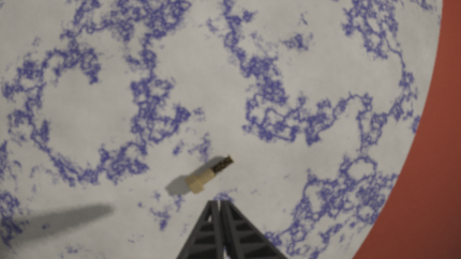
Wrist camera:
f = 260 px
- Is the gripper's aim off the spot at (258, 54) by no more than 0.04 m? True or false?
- false
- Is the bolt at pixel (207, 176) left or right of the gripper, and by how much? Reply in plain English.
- The side offset from the fingertips to the bolt at pixel (207, 176) works out to 0.004 m left.
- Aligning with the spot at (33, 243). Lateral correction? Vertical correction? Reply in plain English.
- For a straight-on approach to the spot at (33, 243), shift the end effector 0.150 m left and 0.072 m down.
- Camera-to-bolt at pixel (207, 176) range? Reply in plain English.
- The bolt at pixel (207, 176) sits 0.162 m from the camera.
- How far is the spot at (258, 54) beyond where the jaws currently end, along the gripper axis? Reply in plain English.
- In the pointing direction, the distance still to close between the jaws and the spot at (258, 54) is 0.060 m.
